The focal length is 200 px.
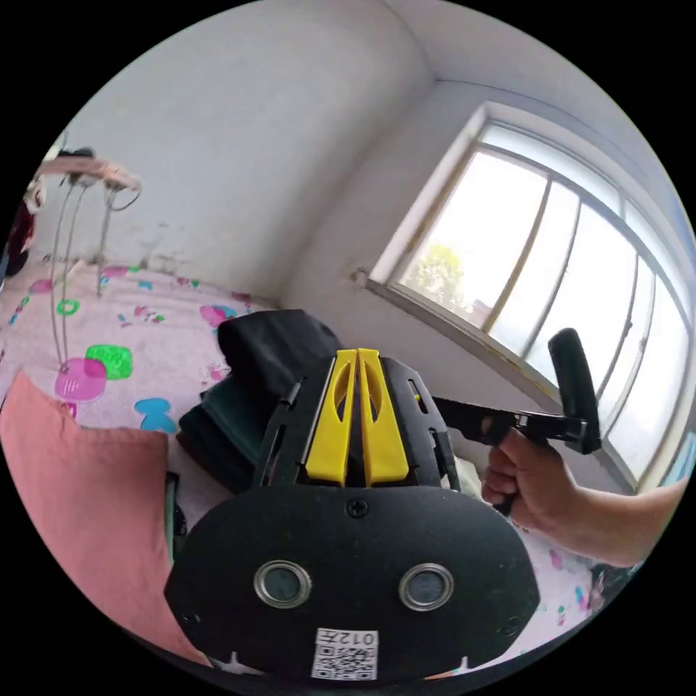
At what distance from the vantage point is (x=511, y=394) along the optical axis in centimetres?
88.7

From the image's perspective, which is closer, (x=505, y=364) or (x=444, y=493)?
(x=444, y=493)

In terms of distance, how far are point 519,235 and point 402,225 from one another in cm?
80.8

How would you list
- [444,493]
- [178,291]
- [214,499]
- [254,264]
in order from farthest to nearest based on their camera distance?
[254,264] → [178,291] → [214,499] → [444,493]

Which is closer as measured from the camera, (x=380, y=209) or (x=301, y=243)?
(x=380, y=209)

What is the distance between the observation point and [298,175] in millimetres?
1018

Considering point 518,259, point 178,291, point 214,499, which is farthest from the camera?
point 518,259

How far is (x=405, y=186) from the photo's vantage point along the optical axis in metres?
1.01

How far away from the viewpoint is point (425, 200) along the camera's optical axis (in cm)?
103.1

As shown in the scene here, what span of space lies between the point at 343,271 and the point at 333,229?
1.199ft

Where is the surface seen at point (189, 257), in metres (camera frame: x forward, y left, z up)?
(0.889, 0.955, 0.564)

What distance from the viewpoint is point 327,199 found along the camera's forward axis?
126.5 cm

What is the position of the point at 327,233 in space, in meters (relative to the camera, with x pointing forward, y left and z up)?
(1.314, 0.184, 0.863)

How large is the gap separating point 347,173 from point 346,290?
985 mm

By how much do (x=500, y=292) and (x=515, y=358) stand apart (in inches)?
16.27

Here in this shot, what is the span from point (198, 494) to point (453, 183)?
6.138 feet

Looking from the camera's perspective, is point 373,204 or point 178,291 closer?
point 178,291

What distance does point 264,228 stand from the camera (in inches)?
44.25

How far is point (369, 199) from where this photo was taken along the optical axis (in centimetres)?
114.7

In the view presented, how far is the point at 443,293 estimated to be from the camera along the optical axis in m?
1.18

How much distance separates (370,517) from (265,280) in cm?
157.6

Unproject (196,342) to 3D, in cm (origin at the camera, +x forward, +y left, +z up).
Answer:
(56.6, 52.3, 3.7)

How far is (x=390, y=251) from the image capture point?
1.11 metres
